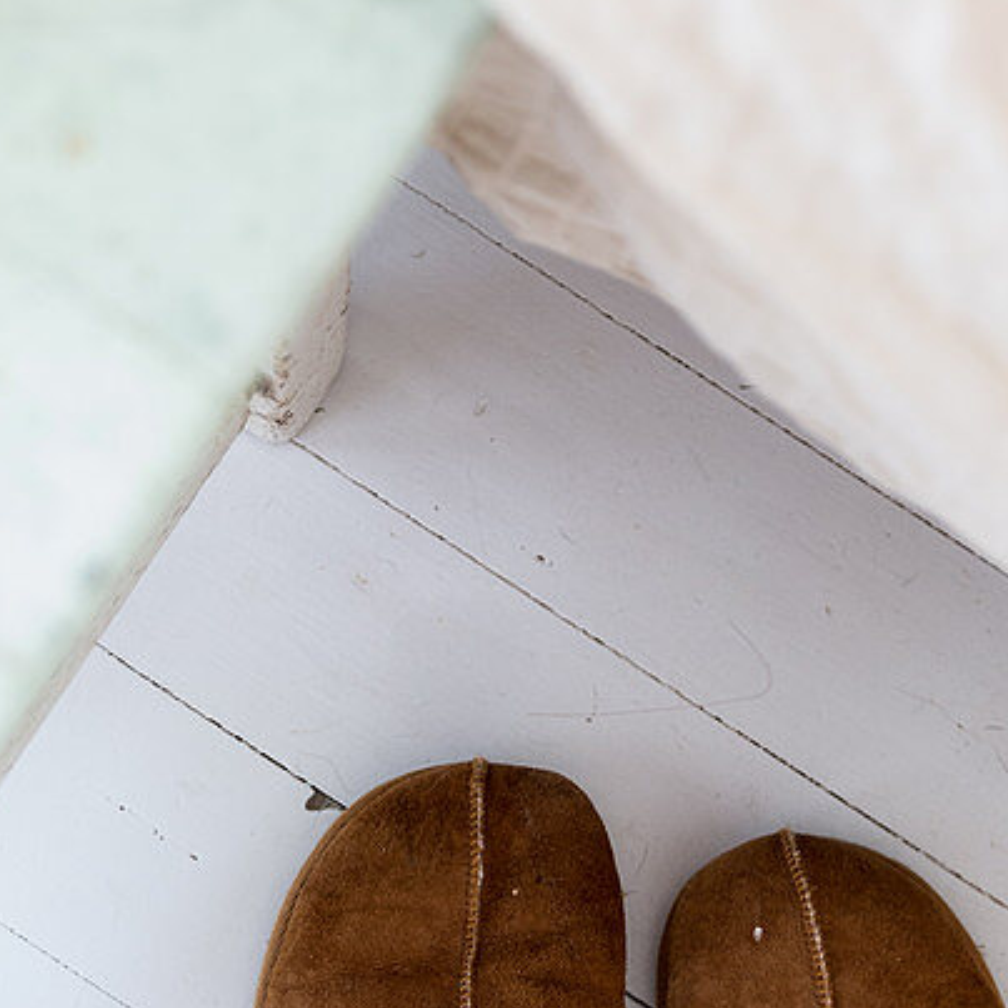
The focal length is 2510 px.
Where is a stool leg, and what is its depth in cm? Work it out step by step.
Position in the image: (301, 366)
Edge pixels: (266, 438), (348, 271)
Size in the image = sqrt((348 - 266)^2 + (438 - 271)^2) = 186 px
Actual size ≈ 5.2 cm
Distance from the camera = focal length * actual size / size in the image = 2510 * 5.2 / 186 = 70.2 cm
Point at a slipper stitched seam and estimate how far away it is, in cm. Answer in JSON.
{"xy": [471, 959], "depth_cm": 72.8}
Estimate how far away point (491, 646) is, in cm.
74.7
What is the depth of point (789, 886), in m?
0.727
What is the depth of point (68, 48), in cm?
42.7
